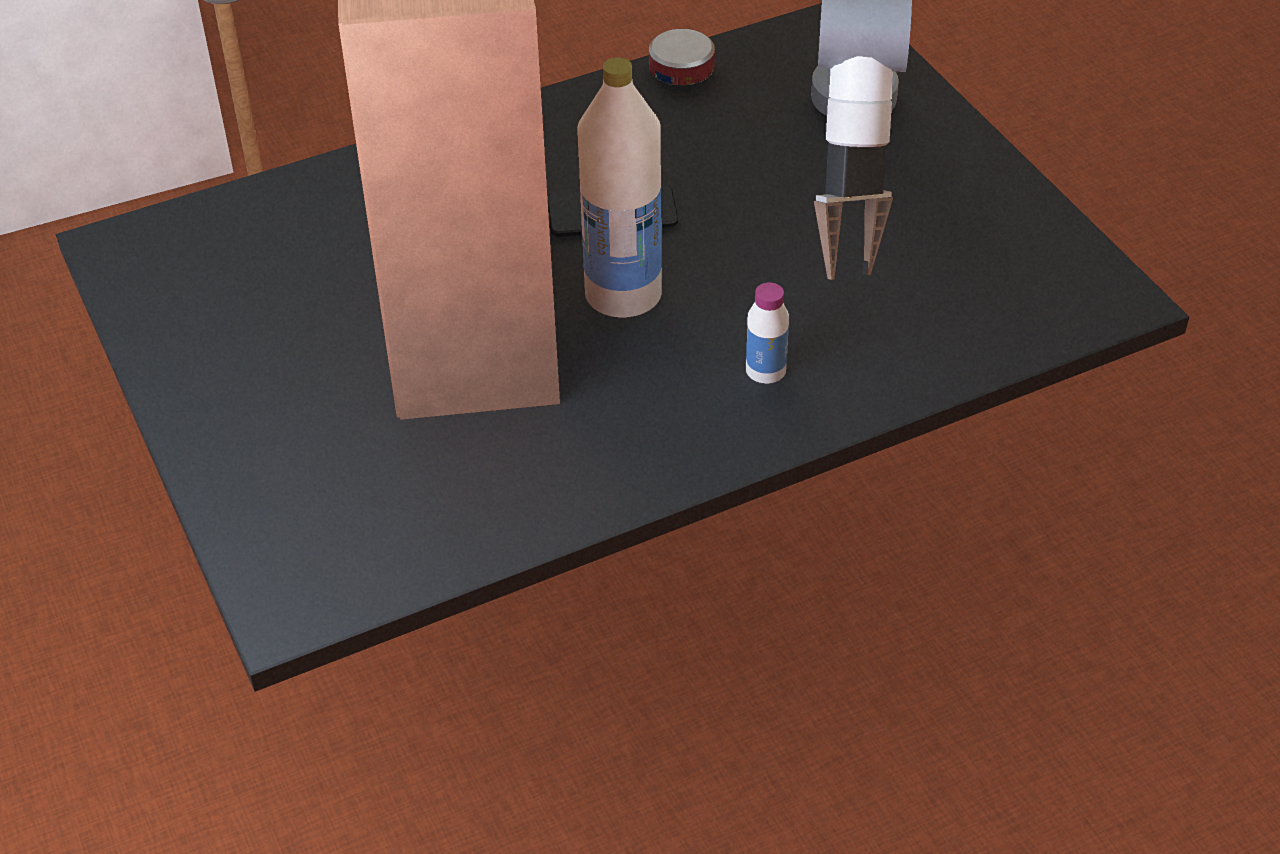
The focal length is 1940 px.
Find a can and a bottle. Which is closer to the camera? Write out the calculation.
Can: pixel (681, 57), depth ≈ 248.3 cm
Bottle: pixel (767, 335), depth ≈ 206.8 cm
Depths: 206.8 < 248.3
Answer: bottle
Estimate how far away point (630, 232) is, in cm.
210.7
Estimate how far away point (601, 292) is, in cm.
217.8
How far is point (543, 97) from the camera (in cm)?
248.6
